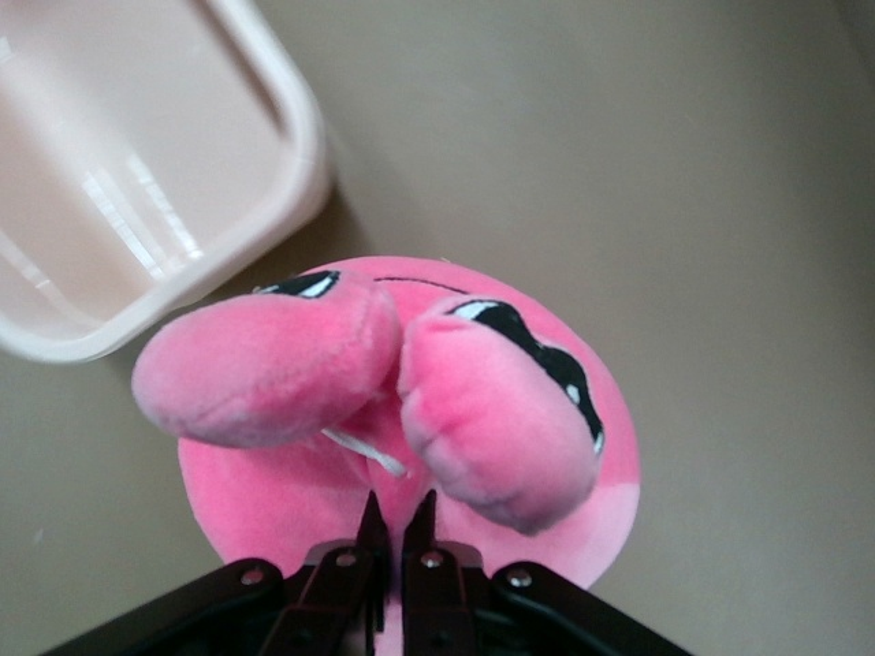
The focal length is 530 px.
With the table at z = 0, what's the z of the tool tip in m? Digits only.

0.276

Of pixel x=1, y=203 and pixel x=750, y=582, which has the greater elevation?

pixel x=1, y=203

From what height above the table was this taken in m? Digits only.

0.431

